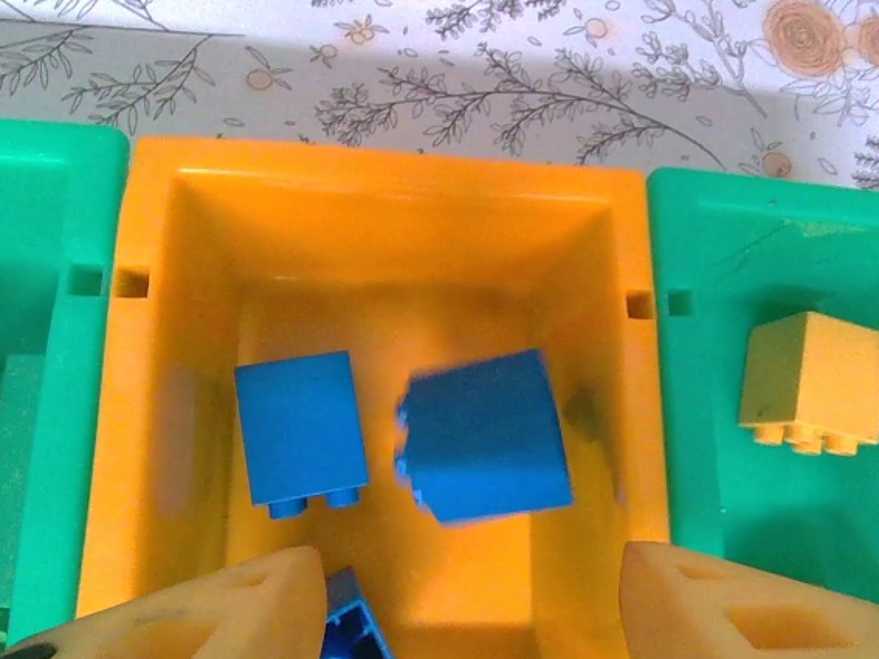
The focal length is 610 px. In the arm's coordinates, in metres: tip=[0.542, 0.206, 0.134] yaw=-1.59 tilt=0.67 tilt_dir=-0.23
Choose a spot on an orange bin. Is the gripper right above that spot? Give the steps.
Orange bin: pixel (385, 207)
Spot straight below the gripper: (417, 524)
Offset right in the image ≈ -0.014 m
Offset up in the image ≈ 0.079 m
Image right, in the arm's axes = (cos(yaw), sin(yaw)) = (cos(-1.59), sin(-1.59)) = (-0.019, -1.000)
Image up, in the arm's axes = (-sin(yaw), cos(yaw)) = (1.000, -0.019)
Move = offset right * image right + offset up * image up = -0.014 * (-0.019, -1.000) + 0.079 * (1.000, -0.019) = (0.079, 0.012) m
Target = tip + move = (0.542, 0.206) + (0.079, 0.012) = (0.621, 0.218) m
Distance to move = sqrt(0.079^2 + 0.012^2) = 0.080 m
Lined up (within 0.02 m)? 0.080 >= 0.02, so no
